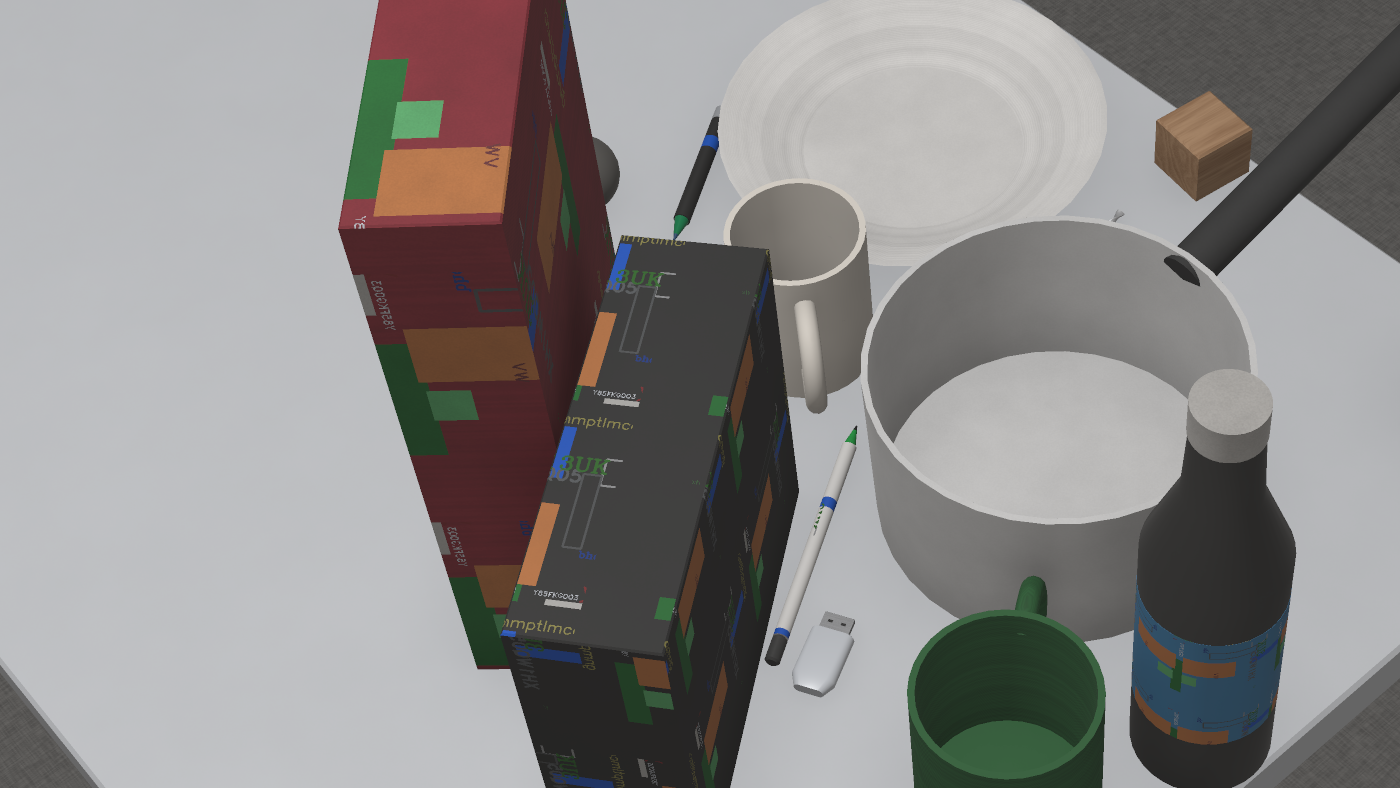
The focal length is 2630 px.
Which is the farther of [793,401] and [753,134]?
[753,134]

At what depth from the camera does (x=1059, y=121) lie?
1336 millimetres

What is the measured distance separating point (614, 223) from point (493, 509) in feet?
0.96

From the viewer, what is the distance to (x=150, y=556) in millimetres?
1241

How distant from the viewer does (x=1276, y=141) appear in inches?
87.27

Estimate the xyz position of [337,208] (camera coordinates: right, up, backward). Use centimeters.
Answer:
(-18.8, 9.6, -136.7)

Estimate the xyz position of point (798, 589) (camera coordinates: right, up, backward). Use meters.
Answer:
(0.044, -0.088, -1.184)

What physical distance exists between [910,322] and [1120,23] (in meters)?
1.19

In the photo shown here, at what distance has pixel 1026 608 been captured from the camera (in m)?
1.08

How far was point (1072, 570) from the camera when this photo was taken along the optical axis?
3.652 ft

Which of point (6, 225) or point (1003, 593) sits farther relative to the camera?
point (6, 225)

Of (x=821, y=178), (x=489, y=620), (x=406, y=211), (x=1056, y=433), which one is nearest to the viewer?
(x=406, y=211)

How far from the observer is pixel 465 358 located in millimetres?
1004

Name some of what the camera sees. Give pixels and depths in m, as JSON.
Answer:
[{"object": "mug", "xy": [1007, 702], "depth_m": 1.124}, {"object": "box", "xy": [477, 267], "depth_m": 0.961}]

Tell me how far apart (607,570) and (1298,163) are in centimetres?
39.1

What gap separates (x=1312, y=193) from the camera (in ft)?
7.14

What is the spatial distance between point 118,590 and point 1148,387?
492mm

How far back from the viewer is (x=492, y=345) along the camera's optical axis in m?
1.00
